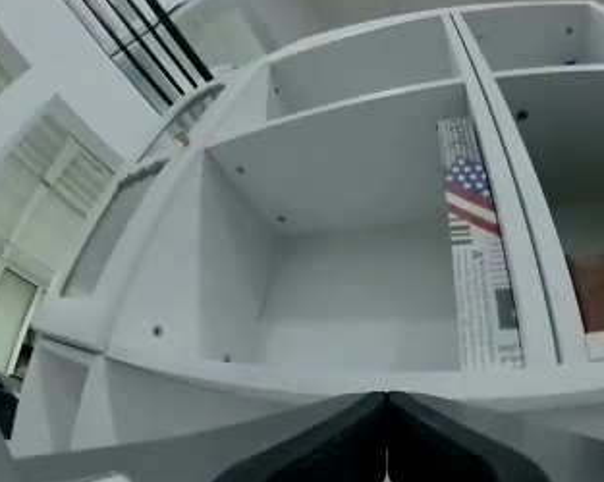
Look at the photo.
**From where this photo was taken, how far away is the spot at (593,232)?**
11.7 inches

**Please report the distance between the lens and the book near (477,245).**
7.0 inches

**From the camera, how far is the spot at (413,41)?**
19.0 inches

